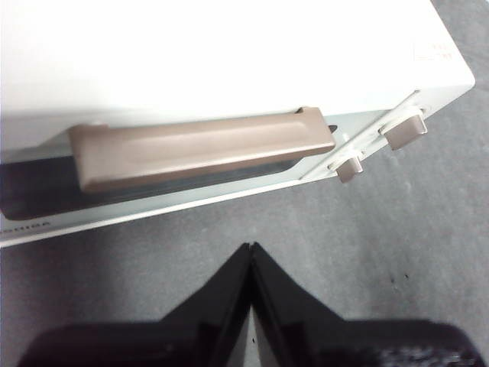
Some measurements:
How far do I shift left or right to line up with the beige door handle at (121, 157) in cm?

5.7 left

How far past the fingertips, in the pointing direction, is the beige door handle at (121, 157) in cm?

4.1

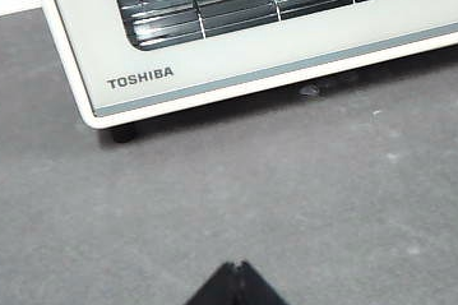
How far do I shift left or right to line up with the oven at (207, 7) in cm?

1.8 left

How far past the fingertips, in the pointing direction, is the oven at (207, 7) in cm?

25.6

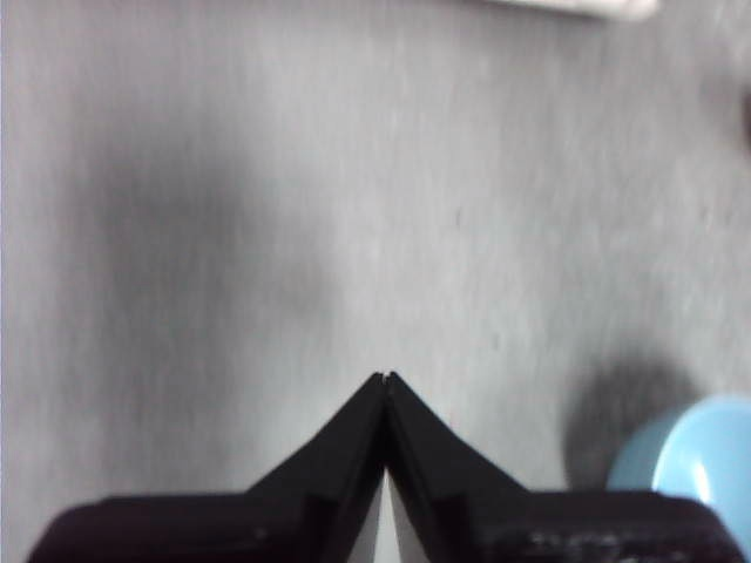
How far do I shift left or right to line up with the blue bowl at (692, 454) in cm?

17.7 right

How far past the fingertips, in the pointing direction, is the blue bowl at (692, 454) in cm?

15.0

